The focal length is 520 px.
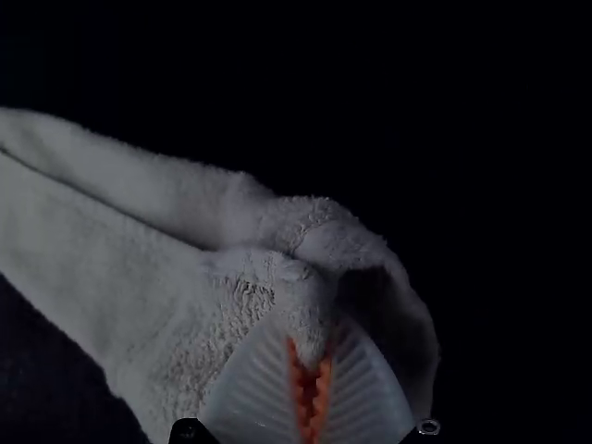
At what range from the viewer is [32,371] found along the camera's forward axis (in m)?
0.237

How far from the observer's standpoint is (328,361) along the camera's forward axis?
0.391 feet

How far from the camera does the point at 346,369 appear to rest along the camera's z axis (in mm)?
117

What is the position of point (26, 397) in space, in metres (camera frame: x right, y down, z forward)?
(-0.155, 0.093, 0.232)

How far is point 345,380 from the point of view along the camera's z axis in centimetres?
11.5

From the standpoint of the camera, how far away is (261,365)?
0.118 meters

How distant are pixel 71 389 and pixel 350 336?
183 millimetres

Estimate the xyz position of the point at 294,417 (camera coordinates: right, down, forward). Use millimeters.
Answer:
(-2, 42, 108)

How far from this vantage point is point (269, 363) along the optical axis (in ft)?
0.388

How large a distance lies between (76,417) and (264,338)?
0.553 feet

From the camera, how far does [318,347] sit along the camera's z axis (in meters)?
0.119

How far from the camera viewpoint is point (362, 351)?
0.396ft

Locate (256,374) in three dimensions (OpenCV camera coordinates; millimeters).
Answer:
(-11, 34, 116)

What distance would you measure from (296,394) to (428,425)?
0.103 feet

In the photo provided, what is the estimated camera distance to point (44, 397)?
23.2 cm
